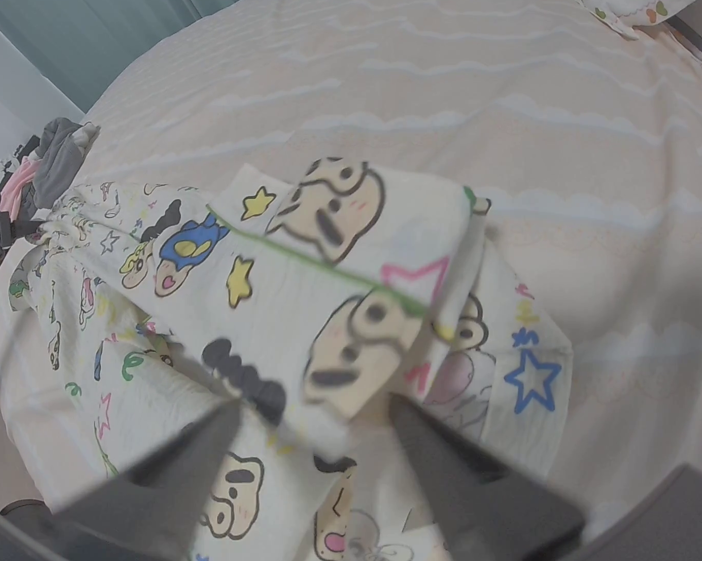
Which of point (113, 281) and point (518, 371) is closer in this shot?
point (518, 371)

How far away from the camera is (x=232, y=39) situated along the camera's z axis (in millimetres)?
381

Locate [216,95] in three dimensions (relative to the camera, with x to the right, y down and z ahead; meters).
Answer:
(-0.164, -0.235, 0.263)

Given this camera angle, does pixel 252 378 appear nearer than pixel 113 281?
Yes

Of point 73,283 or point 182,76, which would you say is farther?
point 182,76

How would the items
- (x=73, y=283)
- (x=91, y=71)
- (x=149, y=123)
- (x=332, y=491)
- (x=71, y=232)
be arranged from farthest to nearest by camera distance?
(x=91, y=71) > (x=149, y=123) > (x=71, y=232) > (x=73, y=283) > (x=332, y=491)

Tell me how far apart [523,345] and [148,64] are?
1226mm

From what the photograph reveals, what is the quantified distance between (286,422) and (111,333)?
12.3 centimetres

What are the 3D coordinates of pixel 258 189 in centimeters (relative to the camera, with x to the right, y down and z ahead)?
(-5.5, -5.5, 14.8)

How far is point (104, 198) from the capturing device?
237 millimetres

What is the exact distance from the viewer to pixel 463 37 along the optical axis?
0.203 meters

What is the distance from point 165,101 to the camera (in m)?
0.328

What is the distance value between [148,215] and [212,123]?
124mm

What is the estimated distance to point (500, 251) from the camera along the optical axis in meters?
0.123

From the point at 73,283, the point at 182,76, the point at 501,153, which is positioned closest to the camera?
the point at 501,153

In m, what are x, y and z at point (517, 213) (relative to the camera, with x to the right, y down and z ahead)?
(0.088, -0.033, 0.127)

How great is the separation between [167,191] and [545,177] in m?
0.282

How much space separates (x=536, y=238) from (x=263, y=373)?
13.9 cm

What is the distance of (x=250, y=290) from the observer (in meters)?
0.106

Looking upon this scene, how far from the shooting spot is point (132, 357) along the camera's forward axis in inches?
4.24

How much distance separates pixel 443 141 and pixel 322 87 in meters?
0.133

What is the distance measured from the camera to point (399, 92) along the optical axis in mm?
182

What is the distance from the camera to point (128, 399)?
96 millimetres
